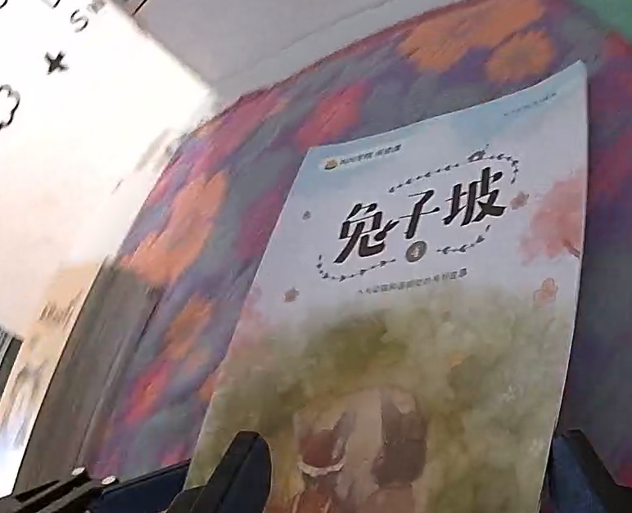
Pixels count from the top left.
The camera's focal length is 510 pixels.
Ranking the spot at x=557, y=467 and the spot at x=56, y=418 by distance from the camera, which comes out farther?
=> the spot at x=56, y=418
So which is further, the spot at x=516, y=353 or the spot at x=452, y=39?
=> the spot at x=452, y=39
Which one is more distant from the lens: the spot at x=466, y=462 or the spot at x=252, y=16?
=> the spot at x=252, y=16
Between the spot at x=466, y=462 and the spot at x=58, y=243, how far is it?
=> 1731 millimeters
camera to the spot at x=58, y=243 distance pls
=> 1586 millimeters
